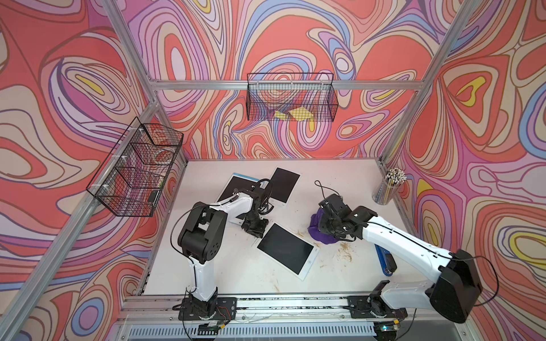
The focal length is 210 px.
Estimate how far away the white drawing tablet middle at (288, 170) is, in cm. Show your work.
Real size ≈ 14.4 cm
Edge pixels: (276, 166), (301, 174)
Size in pixels = √((301 - 276)² + (174 - 166)²) = 26 px
Distance = focal length × real size / size in pixels = 210 × 14.4 / 26 = 116.3 cm
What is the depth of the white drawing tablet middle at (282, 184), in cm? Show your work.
Real size ≈ 13.9 cm
Edge pixels: (270, 178), (293, 190)
Size in pixels = √((293 - 270)² + (190 - 178)²) = 26 px
Distance = focal length × real size / size in pixels = 210 × 13.9 / 26 = 112.3 cm
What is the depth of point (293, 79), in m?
0.923
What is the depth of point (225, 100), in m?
0.992
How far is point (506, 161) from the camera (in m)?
0.598
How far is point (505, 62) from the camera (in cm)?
59.7
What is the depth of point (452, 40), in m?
0.769
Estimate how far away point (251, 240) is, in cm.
91.4
